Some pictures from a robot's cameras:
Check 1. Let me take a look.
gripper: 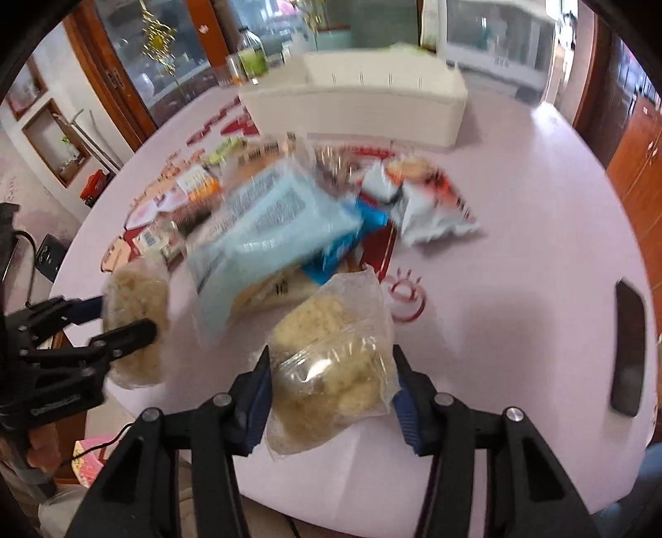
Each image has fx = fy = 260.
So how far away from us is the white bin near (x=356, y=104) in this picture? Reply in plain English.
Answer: Estimated at 9.8 inches.
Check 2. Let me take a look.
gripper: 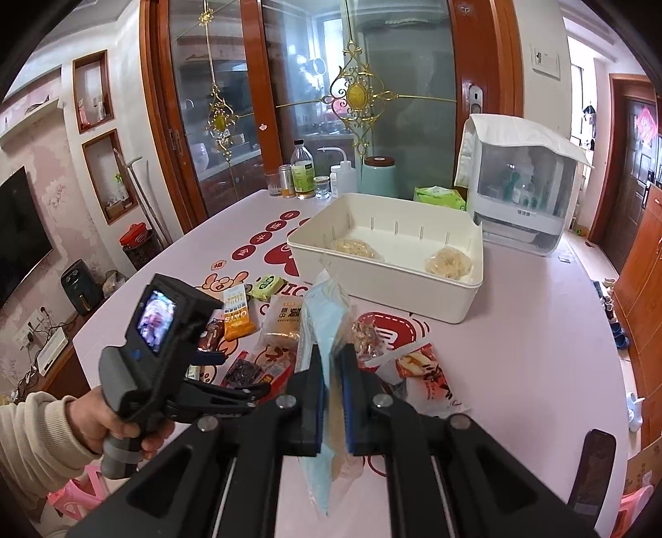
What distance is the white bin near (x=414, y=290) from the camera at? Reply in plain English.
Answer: About 13.4 inches.
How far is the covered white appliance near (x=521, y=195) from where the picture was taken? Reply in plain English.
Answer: Depth: 15.9 inches.
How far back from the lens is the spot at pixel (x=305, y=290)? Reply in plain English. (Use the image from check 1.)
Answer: 8.0 inches or so.
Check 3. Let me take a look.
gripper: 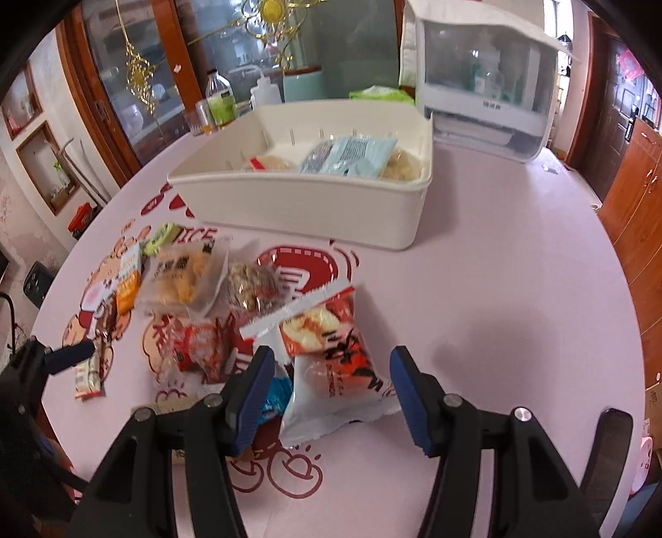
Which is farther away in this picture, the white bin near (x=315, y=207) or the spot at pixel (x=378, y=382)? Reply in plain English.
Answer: It's the white bin near (x=315, y=207).
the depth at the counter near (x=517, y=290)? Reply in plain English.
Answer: It's roughly 8.0 inches from the lens.
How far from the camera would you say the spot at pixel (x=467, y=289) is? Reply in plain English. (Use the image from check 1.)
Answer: I'd say 7.6 inches.
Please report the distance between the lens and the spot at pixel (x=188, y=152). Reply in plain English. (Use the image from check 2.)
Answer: 41.1 inches from the camera.
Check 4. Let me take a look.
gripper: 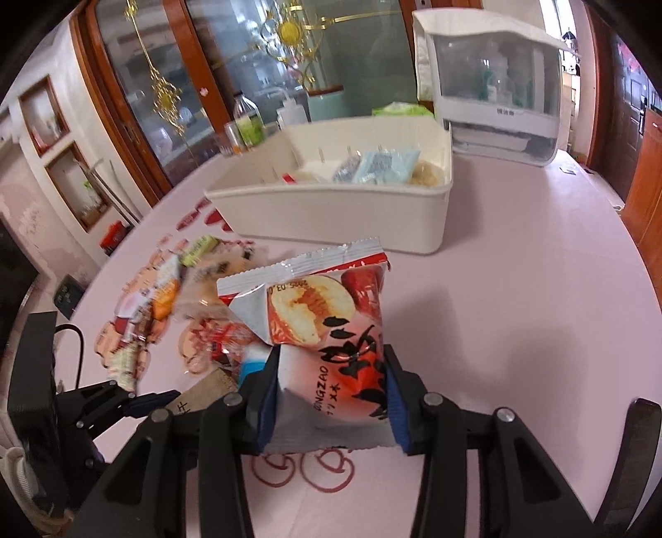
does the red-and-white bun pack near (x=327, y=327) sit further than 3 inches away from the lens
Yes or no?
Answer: Yes
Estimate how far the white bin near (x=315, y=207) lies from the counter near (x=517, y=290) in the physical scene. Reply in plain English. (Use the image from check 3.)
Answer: That's roughly 8.6 inches.
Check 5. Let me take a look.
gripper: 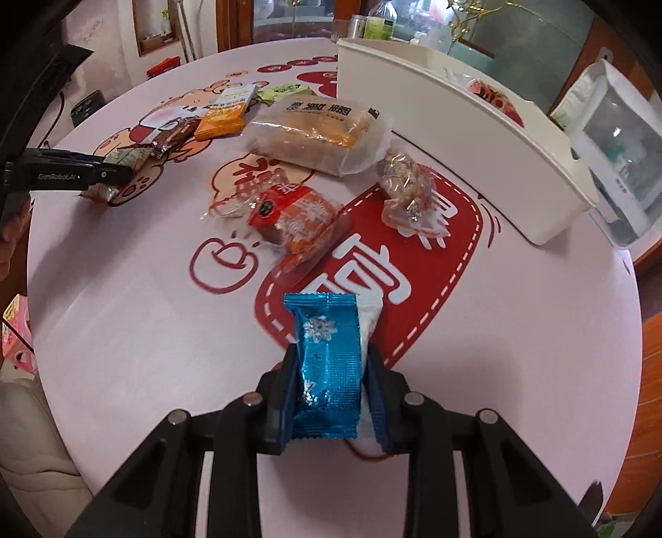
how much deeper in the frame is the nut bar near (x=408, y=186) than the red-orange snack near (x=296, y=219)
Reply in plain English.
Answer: The nut bar near (x=408, y=186) sits 1.0 inches further back.
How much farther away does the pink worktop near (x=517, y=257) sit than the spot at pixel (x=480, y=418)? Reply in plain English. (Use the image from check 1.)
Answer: Just about 5.2 inches.
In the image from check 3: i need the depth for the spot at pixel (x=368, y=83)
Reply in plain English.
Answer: 18.7 inches.
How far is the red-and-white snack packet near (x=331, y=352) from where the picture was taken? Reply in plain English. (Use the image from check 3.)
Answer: Maybe 5.7 inches.
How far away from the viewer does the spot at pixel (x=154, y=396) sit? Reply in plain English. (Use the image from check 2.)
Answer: I'd say 5.5 inches.
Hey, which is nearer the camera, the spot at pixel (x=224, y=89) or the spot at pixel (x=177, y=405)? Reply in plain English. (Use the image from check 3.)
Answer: Going with the spot at pixel (x=177, y=405).
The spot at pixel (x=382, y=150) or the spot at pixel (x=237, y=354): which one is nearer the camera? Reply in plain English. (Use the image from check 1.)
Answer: The nearer one is the spot at pixel (x=237, y=354).
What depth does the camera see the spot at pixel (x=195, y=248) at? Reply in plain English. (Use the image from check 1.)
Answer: Around 7.5 inches.
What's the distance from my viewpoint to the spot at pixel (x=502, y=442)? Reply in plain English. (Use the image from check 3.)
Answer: It's 2.4 inches away.
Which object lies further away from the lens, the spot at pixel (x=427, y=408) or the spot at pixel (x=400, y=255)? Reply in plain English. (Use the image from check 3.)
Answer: The farther one is the spot at pixel (x=400, y=255).
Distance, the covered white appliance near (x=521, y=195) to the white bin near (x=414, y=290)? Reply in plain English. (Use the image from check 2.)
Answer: 14.2 inches
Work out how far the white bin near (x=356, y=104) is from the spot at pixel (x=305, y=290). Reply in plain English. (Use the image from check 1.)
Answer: Straight line: 9.2 inches.
